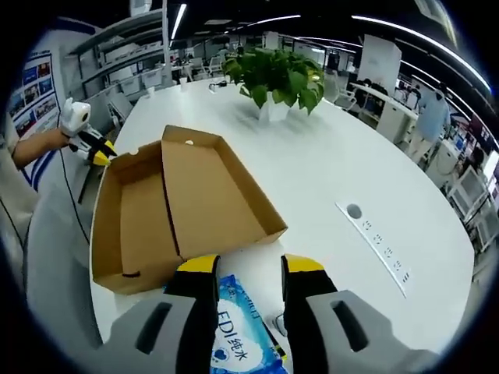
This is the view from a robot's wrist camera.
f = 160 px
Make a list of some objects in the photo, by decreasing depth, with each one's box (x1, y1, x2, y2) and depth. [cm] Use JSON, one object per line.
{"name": "office chair", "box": [190, 58, 208, 80], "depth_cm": 422.4}
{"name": "office chair", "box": [208, 55, 222, 76], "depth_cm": 403.3}
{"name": "office chair", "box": [334, 90, 356, 111], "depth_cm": 201.7}
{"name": "white paper cup", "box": [179, 77, 187, 91], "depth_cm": 113.1}
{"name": "green potted plant", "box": [222, 48, 324, 122], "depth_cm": 42.7}
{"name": "brown cardboard box", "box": [92, 125, 287, 294], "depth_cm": 24.5}

